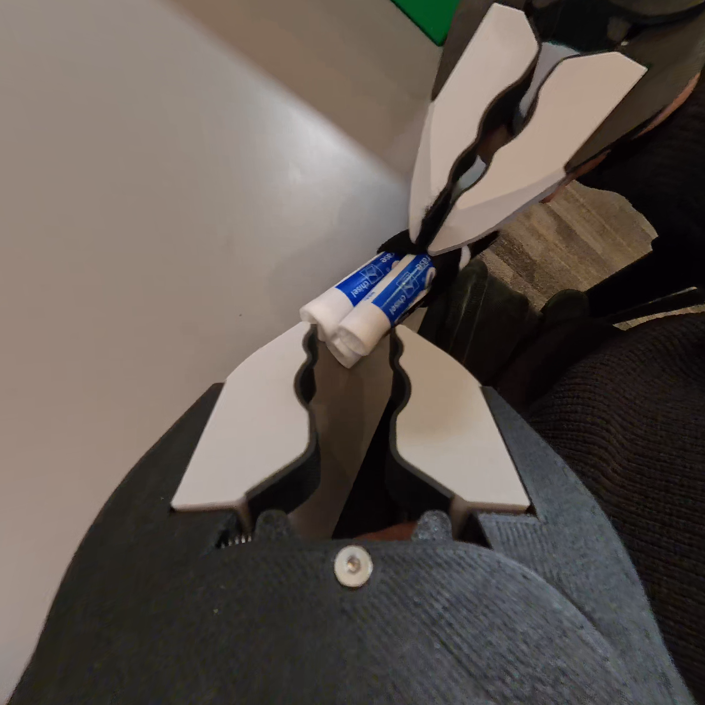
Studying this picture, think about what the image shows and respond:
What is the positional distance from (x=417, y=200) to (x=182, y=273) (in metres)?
0.109

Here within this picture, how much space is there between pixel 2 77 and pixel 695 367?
0.398 metres

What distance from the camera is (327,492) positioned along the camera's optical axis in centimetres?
14.7

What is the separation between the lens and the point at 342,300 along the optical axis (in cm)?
13.6

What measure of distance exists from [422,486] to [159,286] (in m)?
0.134

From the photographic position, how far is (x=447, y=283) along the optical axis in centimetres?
16.4

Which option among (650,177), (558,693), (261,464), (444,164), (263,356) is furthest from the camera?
(650,177)

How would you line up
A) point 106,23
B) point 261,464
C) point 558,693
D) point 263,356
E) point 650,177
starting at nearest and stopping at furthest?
1. point 558,693
2. point 261,464
3. point 263,356
4. point 106,23
5. point 650,177

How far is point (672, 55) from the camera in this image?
0.346 feet

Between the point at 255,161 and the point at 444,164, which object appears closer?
the point at 444,164

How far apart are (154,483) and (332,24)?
0.937 feet

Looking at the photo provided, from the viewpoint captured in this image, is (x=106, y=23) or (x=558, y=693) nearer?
(x=558, y=693)

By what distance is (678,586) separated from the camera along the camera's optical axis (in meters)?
0.144

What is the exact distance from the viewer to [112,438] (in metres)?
0.120

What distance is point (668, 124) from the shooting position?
0.608 ft

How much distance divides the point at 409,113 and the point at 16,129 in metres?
0.213

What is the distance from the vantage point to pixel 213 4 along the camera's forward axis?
0.176 metres

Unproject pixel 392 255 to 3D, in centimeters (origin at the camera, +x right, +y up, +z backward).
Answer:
(2.0, 4.8, -15.2)

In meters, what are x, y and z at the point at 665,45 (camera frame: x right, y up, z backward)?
(0.108, 0.106, -0.106)

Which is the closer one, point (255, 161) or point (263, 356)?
point (263, 356)

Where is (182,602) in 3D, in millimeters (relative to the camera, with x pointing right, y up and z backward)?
(-25, -36, -46)

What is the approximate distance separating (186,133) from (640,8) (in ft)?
0.613

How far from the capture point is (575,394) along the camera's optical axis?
0.206 metres
